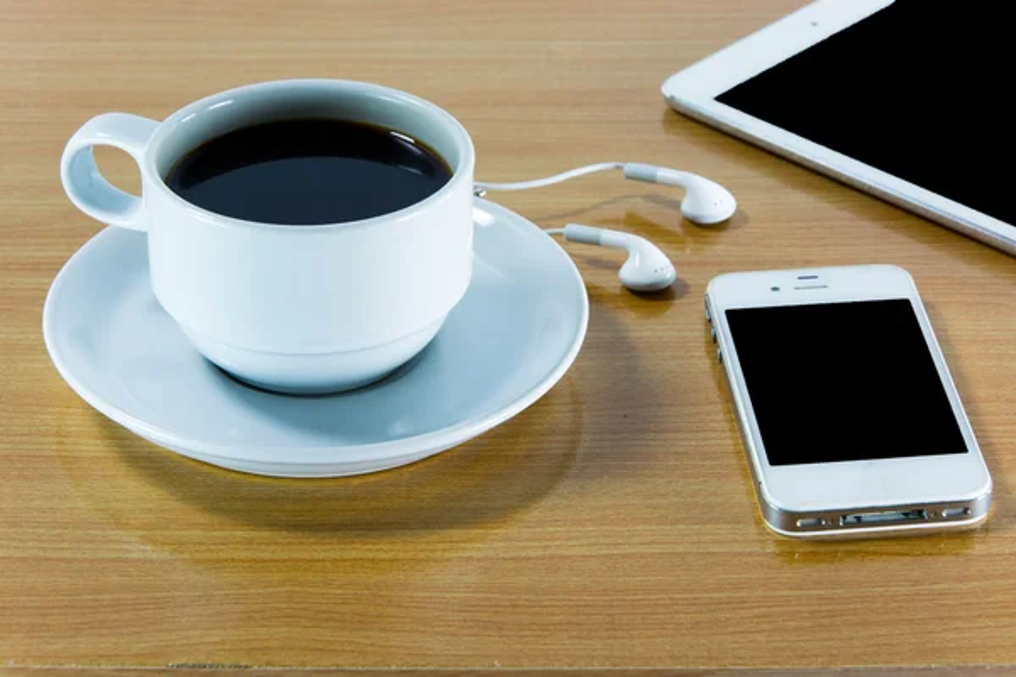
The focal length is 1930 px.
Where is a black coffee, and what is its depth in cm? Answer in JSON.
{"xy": [309, 171], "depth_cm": 52.4}
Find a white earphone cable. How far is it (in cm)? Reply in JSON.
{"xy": [551, 178], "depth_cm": 63.1}
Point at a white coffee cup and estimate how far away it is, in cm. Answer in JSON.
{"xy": [292, 269], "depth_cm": 48.3}
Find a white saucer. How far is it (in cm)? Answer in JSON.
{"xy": [322, 429], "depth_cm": 50.9}
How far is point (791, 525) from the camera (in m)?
0.503
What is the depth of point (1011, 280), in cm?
59.6
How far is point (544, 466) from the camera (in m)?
0.523
